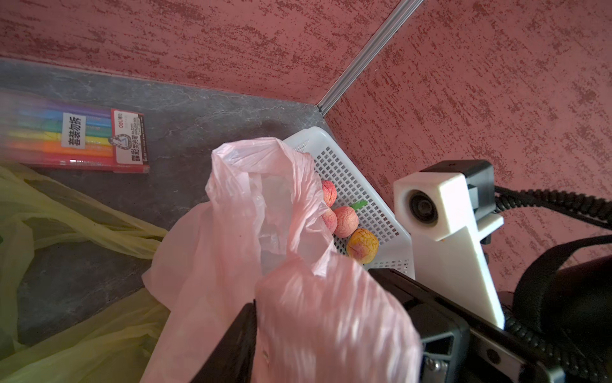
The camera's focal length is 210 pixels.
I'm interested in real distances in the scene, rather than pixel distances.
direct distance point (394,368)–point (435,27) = 29.5 inches
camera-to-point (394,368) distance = 2.4 inches
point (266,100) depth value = 23.0 inches
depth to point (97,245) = 9.6 inches
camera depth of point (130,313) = 8.6 inches
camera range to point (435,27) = 22.2 inches
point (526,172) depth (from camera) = 19.7 inches
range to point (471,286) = 4.8 inches
